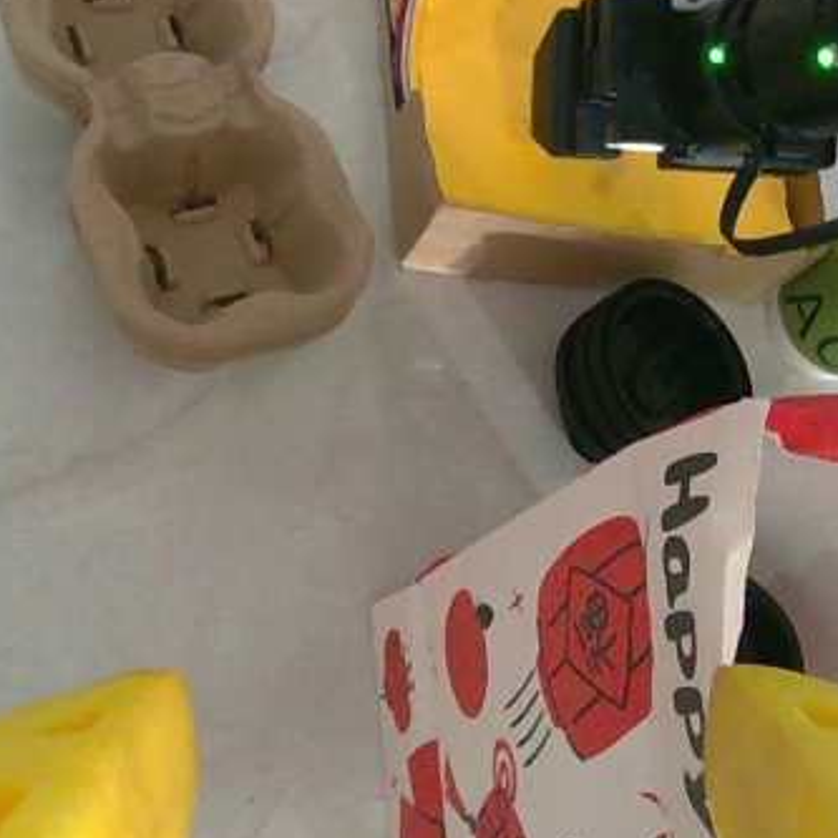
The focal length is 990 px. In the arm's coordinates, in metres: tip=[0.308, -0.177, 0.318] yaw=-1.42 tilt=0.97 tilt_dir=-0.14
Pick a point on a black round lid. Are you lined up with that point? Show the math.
Black round lid: pixel (637, 373)
Going straight down, the gripper lands at: (119, 801)
Gap right in the picture ≈ 0.201 m
Gap up in the picture ≈ 0.179 m
Picture right, in the arm's axes = (cos(yaw), sin(yaw)) = (cos(-1.42), sin(-1.42)) = (0.150, -0.989)
Picture up, in the arm's axes = (-sin(yaw), cos(yaw)) = (0.989, 0.150)
Move = gap right × picture right + gap up × picture up = 0.201 × (0.150, -0.989) + 0.179 × (0.989, 0.150) = (0.207, -0.172) m
Goal = tip + move = (0.308, -0.177) + (0.207, -0.172) = (0.515, -0.349) m
Distance to move = √(0.207² + (-0.172)²) = 0.269 m
Lined up (within 0.02 m)? 0.269 ≥ 0.02, so no
